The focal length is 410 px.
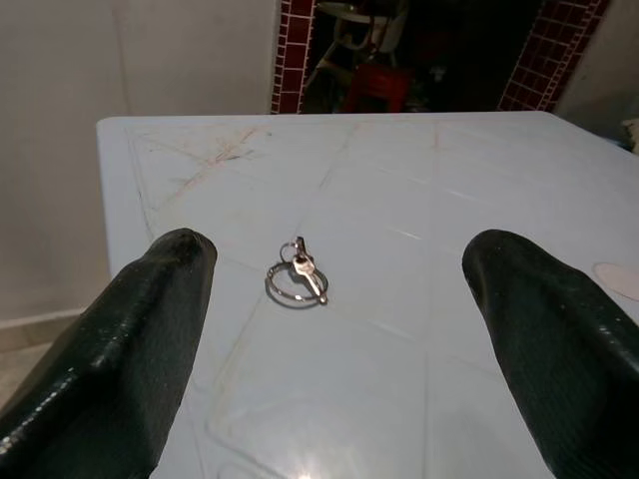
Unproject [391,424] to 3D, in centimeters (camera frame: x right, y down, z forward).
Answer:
(3.5, 9.8, 20.4)

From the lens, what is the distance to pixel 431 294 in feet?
0.95

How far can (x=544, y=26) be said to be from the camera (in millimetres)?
1188

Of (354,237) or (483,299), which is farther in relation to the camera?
(354,237)

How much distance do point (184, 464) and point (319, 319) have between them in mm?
109

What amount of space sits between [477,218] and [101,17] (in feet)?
2.29

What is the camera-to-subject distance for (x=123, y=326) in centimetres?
6.0

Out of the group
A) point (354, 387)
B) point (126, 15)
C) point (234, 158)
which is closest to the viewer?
point (354, 387)

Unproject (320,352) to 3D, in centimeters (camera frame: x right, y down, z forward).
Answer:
(-0.1, 6.9, 23.2)

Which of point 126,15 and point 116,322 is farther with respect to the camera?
point 126,15

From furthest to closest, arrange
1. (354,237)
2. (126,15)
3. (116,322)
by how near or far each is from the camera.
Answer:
(126,15), (354,237), (116,322)

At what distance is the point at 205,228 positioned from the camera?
30.8cm

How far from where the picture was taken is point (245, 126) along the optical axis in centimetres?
47.8

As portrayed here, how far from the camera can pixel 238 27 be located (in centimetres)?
78.0

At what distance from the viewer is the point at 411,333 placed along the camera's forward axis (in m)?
0.26

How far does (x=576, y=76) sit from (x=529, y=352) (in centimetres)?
144.2

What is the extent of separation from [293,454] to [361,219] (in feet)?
0.69

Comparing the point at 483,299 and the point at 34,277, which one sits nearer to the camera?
the point at 483,299

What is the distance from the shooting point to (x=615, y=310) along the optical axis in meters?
0.06

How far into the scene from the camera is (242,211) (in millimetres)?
334

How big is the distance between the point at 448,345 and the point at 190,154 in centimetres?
29.8

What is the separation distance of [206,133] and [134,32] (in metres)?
0.42

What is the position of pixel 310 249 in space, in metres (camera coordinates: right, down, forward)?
(-0.009, 0.013, 0.306)
